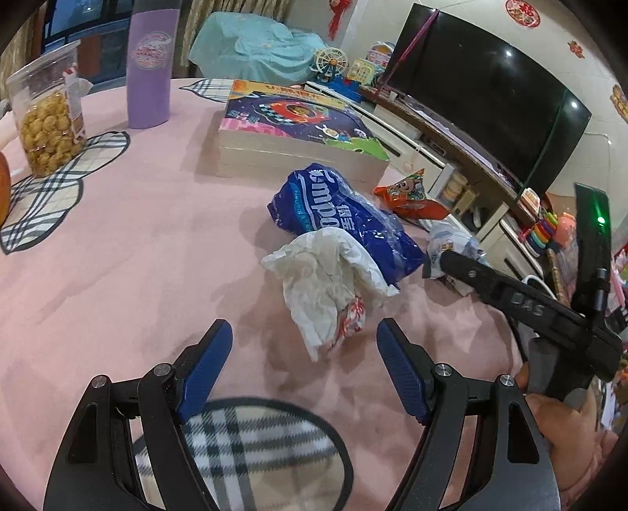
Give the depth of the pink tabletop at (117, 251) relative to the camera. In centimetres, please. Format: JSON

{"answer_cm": 12.7}

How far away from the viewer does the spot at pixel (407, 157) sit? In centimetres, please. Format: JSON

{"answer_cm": 113.0}

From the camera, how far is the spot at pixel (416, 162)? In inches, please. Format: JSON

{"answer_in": 43.4}

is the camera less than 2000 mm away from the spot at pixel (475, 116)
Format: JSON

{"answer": true}

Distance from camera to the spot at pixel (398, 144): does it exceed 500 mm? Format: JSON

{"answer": true}

